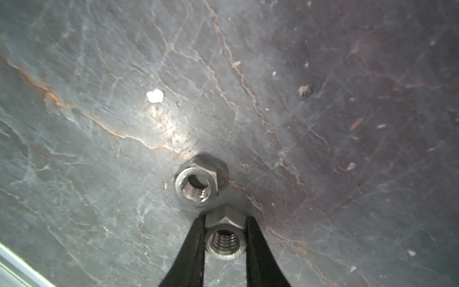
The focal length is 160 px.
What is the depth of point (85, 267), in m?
0.113
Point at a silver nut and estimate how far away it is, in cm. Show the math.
Pixel: (225, 220)
Edges: (206, 232), (244, 232)
Span in pixels = 244 - 206 = 38 px
Actual span ≈ 2.1 cm
Distance from the camera = focal length * actual span / span in pixels = 160 * 2.1 / 38 = 8.8 cm
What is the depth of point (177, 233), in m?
0.101
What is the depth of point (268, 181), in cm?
9.0
